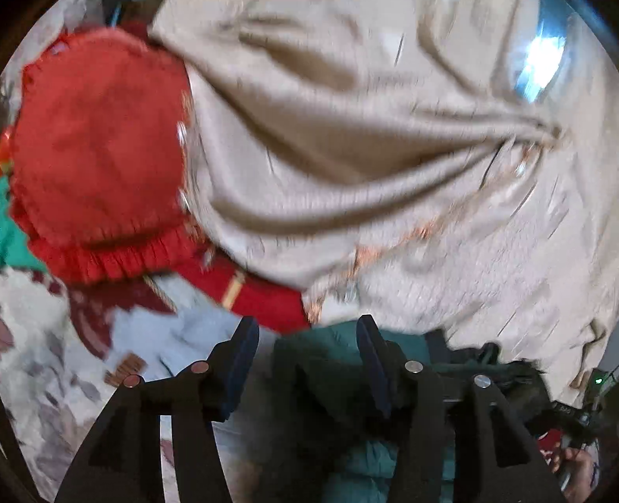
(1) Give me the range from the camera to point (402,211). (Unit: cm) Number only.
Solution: 29.9
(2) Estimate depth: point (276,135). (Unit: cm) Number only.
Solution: 27.0
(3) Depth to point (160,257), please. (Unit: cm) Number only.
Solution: 27.7
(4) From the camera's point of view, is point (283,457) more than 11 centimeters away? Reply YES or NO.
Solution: YES
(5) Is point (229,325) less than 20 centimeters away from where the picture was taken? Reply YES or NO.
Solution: NO
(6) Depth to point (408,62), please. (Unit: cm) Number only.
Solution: 25.6
